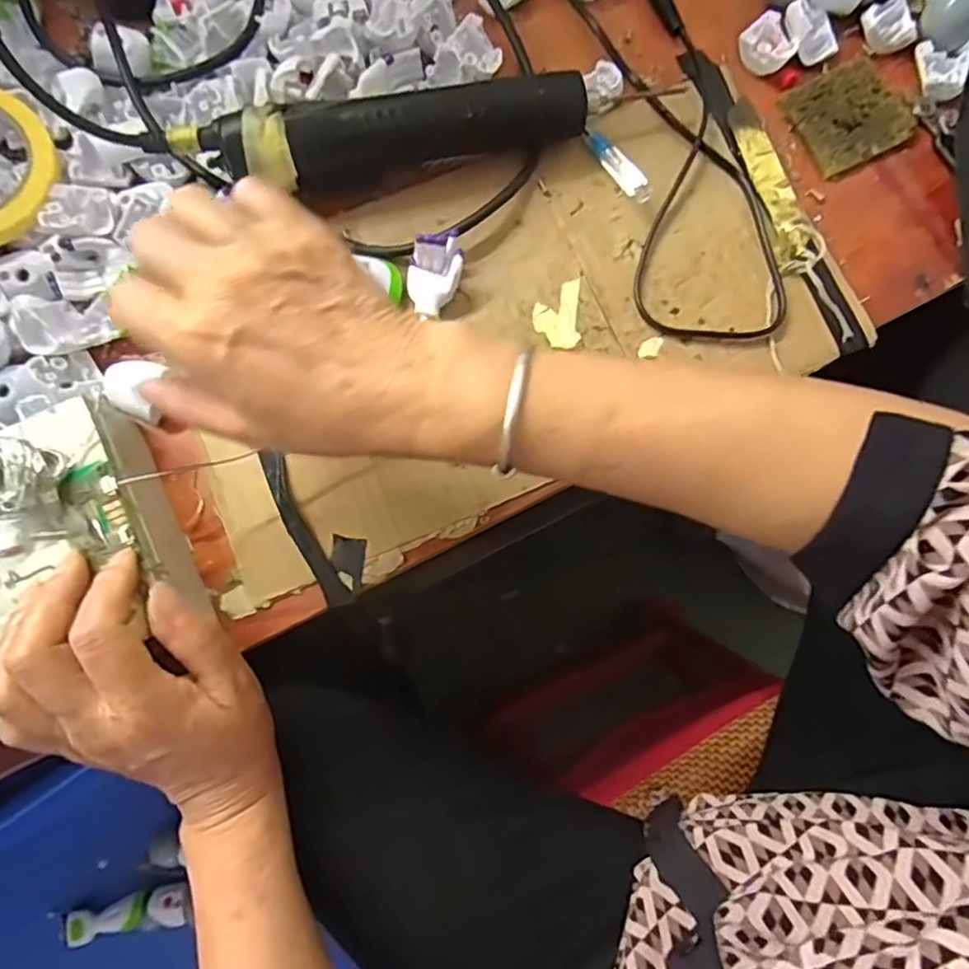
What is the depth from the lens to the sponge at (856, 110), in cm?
38.5
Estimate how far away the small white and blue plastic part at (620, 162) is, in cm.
36.9
